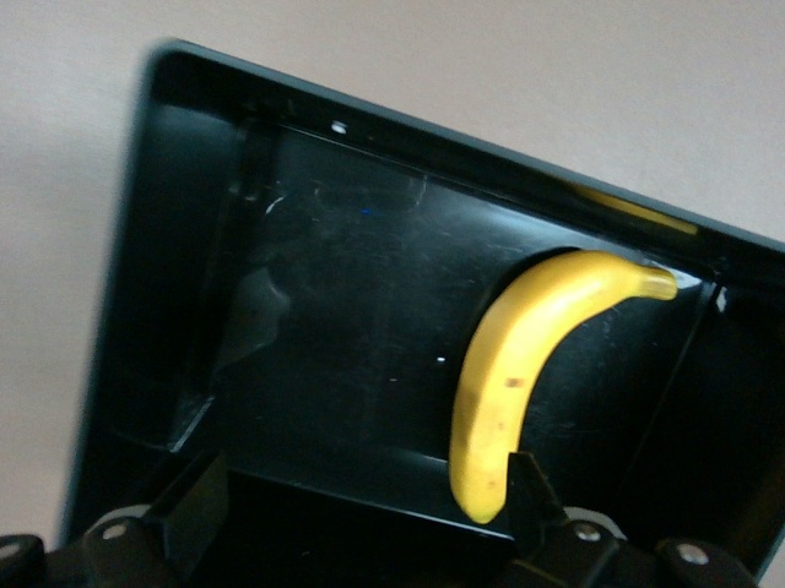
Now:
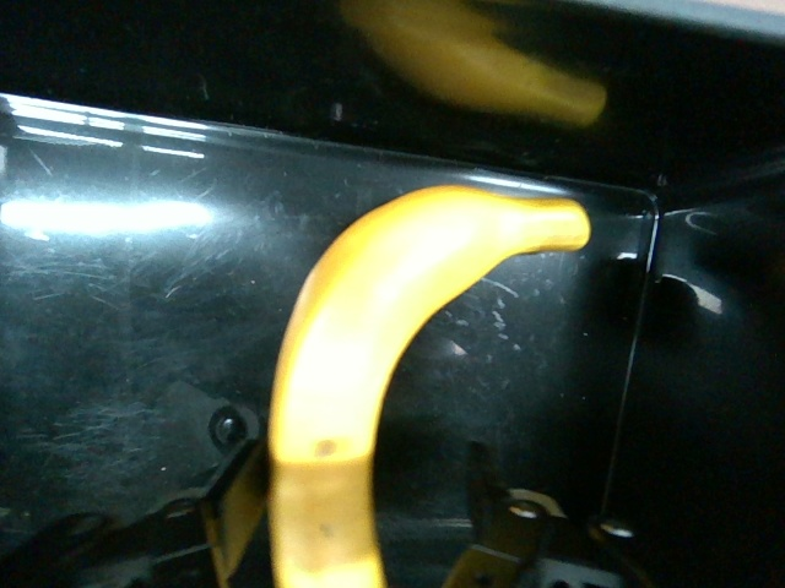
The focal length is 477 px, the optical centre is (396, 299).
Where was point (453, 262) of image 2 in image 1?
[602, 298]
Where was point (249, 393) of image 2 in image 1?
[453, 345]
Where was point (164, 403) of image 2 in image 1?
[404, 342]
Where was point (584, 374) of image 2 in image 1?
[648, 367]
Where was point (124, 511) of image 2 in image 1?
[366, 399]
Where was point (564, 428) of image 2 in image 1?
[629, 396]
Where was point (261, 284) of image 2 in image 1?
[475, 283]
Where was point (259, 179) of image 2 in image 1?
[488, 222]
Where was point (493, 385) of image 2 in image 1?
[594, 364]
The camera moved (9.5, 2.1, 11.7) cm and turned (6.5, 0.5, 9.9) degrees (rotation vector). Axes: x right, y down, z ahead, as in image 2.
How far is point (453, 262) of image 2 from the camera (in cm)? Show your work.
In image 1: (602, 298)
Lens distortion: small
Corrected for the turn = (602, 298) rotated by (-6.5, -0.5, -9.9) degrees = (599, 317)
Parallax in x = 599 - 453 = 146 px
Pixels from centre = 599 - 396 = 203 px
Depth = (focal length * move right - pixels from centre * move ahead) / parallax = (477 * 9.5 - 203 * 11.7) / 146 = (4531.5 - 2375.1) / 146 = 2156.4 / 146 = 14.8 cm
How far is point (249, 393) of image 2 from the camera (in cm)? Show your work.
In image 1: (453, 345)
Lens distortion: small
Corrected for the turn = (453, 345) rotated by (-6.5, -0.5, -9.9) degrees = (462, 390)
Parallax in x = 462 - 249 = 213 px
Pixels from centre = 462 - 396 = 66 px
Depth = (focal length * move right - pixels from centre * move ahead) / parallax = (477 * 9.5 - 66 * 11.7) / 213 = (4531.5 - 772.2) / 213 = 3759.3 / 213 = 17.6 cm
